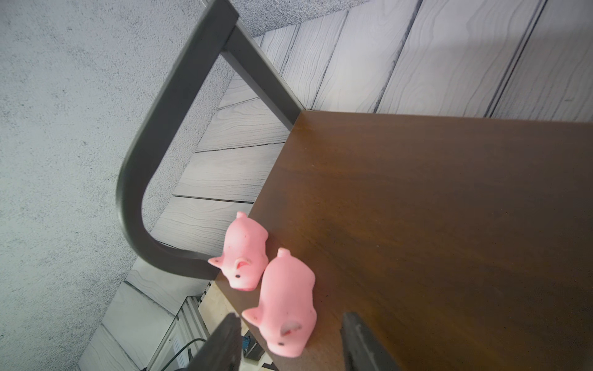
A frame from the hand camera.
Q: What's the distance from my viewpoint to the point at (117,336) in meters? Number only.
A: 0.59
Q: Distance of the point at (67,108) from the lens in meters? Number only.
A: 0.39
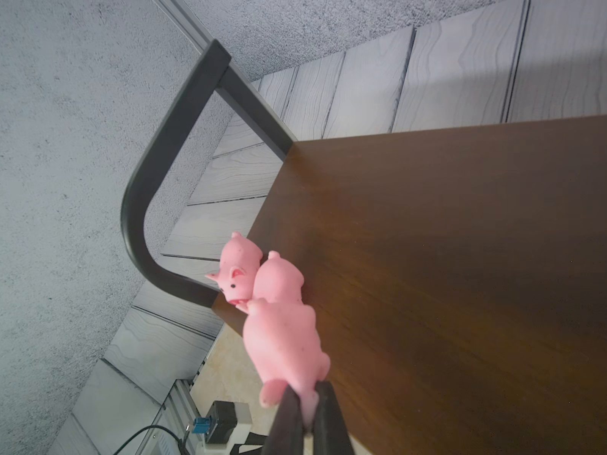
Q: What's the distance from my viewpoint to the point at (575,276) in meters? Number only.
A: 0.09
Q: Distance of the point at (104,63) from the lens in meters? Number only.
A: 0.48
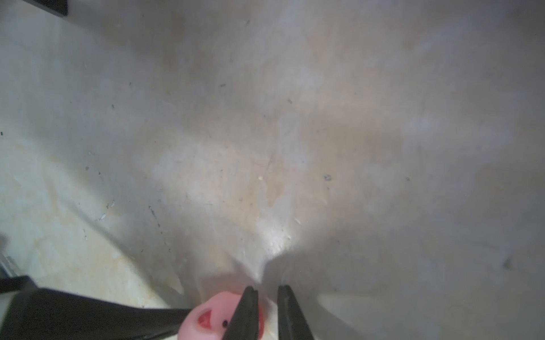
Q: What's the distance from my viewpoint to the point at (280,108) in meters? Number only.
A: 0.08
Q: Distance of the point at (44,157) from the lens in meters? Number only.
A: 0.21
